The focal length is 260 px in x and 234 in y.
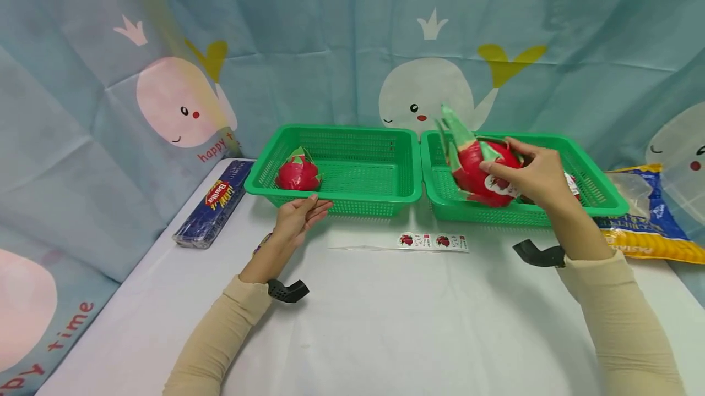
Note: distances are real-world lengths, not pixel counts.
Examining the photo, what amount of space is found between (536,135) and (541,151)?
1.069 ft

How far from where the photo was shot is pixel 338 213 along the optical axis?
57.7 centimetres

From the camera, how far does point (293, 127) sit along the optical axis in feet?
2.099

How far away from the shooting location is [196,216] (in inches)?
20.83

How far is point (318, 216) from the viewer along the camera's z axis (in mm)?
478

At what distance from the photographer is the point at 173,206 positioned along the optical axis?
57.9 centimetres

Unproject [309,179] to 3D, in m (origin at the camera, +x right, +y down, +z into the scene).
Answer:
(-0.108, -0.045, 0.549)

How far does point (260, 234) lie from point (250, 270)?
0.540ft

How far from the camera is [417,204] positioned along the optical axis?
0.598m

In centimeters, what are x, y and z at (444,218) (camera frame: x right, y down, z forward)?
(18.8, 5.0, 56.4)

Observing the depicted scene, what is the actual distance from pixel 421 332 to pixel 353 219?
10.55 inches

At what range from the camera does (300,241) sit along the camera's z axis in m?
0.432

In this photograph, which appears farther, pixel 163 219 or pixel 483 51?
pixel 163 219

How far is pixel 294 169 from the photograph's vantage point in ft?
1.782

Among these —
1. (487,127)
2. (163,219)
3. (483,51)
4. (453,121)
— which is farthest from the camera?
(487,127)

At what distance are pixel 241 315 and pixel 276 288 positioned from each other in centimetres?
5.7

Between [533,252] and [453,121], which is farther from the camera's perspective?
[453,121]

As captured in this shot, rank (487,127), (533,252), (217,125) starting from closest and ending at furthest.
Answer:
(533,252) < (487,127) < (217,125)

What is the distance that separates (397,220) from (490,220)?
20.0 cm

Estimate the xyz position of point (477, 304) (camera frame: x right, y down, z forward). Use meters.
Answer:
(0.201, 0.201, 0.435)

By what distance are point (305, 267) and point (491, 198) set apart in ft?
1.146

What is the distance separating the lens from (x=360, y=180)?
2.122ft
